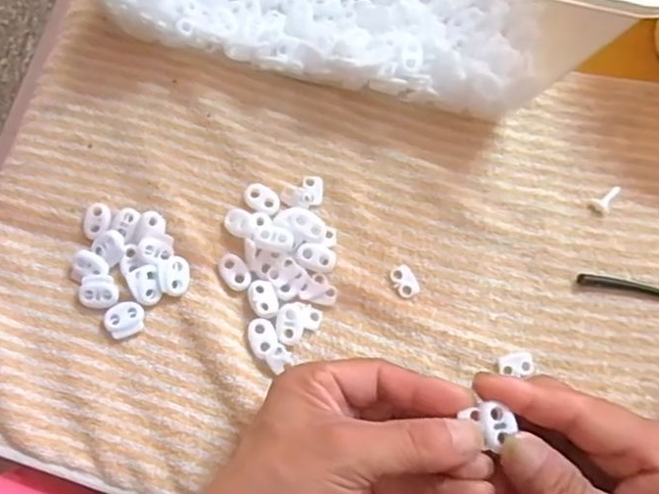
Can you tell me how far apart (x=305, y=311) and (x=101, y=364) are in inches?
4.61

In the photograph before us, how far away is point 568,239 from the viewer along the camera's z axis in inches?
15.12

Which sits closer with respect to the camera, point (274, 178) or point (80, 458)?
point (80, 458)

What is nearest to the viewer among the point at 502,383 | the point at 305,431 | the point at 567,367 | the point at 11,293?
the point at 305,431

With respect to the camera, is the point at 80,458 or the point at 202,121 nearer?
the point at 80,458

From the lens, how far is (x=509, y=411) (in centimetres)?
28.3

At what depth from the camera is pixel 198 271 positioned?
1.116 feet

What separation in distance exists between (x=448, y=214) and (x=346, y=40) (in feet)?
0.394

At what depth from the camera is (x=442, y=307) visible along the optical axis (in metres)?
0.363

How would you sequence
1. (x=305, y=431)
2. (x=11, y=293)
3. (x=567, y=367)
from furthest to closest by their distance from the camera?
(x=567, y=367)
(x=11, y=293)
(x=305, y=431)

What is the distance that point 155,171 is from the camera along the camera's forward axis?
0.356 metres

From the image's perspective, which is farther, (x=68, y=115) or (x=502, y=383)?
(x=68, y=115)

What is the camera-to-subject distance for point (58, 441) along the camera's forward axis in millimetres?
305

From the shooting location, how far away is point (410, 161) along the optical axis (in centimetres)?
38.7

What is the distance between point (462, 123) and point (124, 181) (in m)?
0.214

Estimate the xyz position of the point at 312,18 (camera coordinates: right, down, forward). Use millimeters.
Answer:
(-12, -145, 387)

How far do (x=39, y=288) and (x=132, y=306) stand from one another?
0.056 metres

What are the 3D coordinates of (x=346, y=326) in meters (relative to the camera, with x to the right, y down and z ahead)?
(0.008, 0.045, 0.349)

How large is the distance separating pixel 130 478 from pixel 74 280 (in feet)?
0.371

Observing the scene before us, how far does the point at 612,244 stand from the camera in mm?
387

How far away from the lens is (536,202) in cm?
38.7

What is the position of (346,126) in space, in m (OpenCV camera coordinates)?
(0.009, -0.076, 0.389)

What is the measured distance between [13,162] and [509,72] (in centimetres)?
29.7
